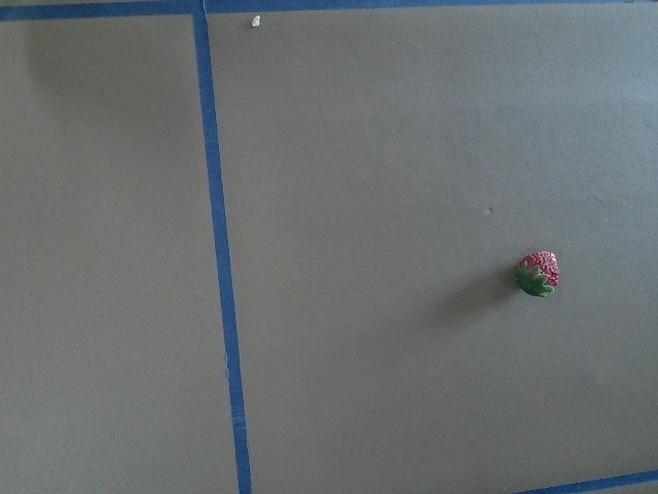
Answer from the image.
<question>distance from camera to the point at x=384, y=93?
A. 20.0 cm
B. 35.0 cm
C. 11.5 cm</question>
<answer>B</answer>
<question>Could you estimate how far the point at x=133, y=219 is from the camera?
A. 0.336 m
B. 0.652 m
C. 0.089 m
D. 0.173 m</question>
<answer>A</answer>
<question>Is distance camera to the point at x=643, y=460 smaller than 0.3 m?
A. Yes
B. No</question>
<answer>B</answer>
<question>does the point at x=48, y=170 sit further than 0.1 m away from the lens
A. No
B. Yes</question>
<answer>B</answer>
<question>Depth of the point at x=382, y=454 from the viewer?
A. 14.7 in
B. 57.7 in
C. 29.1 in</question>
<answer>A</answer>
